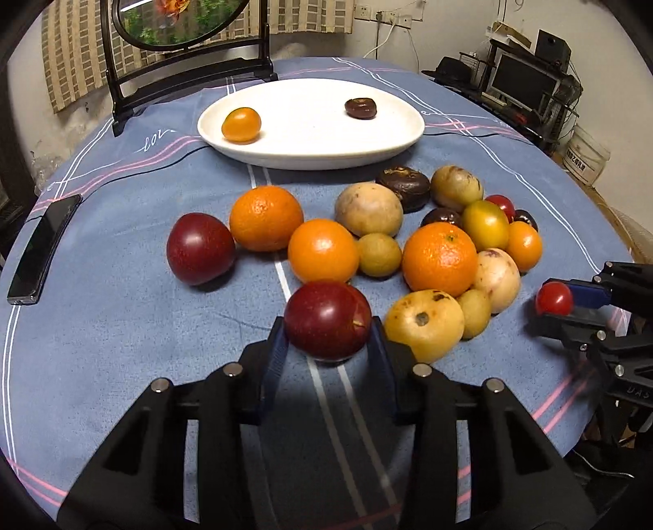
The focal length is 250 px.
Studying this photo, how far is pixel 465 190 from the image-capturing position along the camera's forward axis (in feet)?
0.53

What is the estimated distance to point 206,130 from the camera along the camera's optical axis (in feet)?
0.70

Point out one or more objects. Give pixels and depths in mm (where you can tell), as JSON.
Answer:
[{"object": "small orange fruit", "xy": [241, 124], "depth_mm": 216}, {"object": "white oval plate", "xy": [310, 160], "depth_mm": 177}, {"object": "black phone", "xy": [41, 249]}, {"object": "dark brown fruit", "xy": [360, 108], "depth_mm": 271}, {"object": "dark red plum", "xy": [327, 314], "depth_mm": 97}]

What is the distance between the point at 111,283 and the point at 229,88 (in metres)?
0.47

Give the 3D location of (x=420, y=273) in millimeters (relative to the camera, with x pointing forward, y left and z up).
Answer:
(125, -49, -8)

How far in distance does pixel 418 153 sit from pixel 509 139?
0.25 metres

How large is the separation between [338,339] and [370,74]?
58.1 centimetres

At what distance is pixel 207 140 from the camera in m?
0.19

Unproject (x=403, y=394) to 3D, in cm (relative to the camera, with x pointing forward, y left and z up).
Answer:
(7.0, -2.5, -4.4)

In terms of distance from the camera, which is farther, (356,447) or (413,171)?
(413,171)

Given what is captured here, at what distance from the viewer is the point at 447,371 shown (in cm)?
11.2

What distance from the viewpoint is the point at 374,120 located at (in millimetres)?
284

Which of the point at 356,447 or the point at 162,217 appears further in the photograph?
the point at 162,217

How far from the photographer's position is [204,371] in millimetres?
108

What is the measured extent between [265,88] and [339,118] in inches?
5.17

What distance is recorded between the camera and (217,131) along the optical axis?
0.769 ft

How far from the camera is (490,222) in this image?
145 millimetres

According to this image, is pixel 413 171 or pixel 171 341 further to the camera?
pixel 413 171
